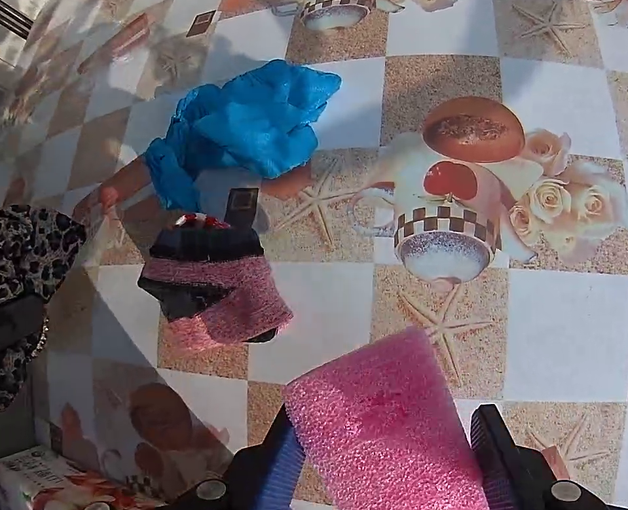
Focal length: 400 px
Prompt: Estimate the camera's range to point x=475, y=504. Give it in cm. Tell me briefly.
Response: From the lens, point x=475, y=504 is about 8.9 cm away.

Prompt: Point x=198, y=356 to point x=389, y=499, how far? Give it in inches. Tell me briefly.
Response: The 3D distance between point x=198, y=356 and point x=389, y=499 comes to 6.2 in.

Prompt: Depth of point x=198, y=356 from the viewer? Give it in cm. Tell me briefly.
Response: The depth of point x=198, y=356 is 22.5 cm.

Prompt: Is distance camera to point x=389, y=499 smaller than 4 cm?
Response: no

